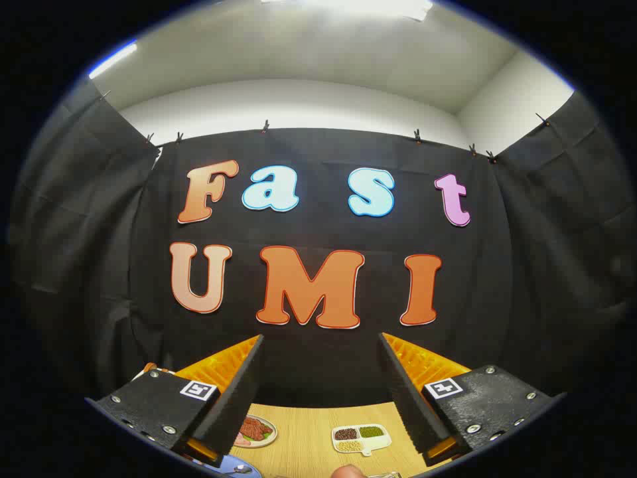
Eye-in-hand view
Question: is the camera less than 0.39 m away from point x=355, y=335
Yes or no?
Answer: no

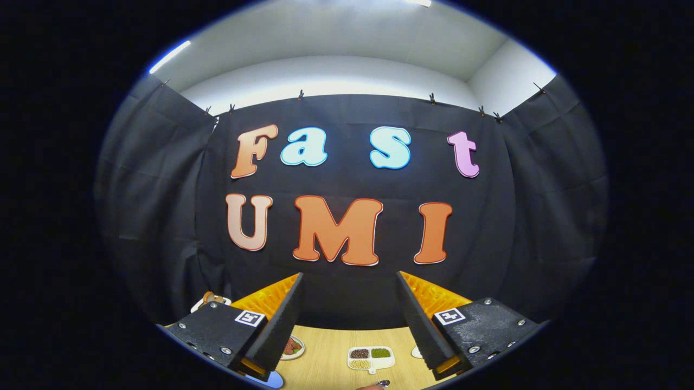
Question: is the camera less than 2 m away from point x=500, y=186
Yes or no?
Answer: yes

